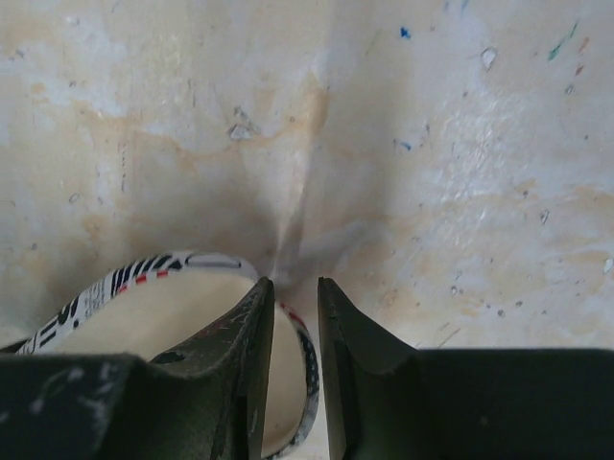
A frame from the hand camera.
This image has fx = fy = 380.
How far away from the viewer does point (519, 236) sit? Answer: Around 13.3 cm
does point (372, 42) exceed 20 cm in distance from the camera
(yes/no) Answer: No
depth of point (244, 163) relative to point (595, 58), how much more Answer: Around 3.5 cm
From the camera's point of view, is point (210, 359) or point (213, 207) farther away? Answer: Point (213, 207)
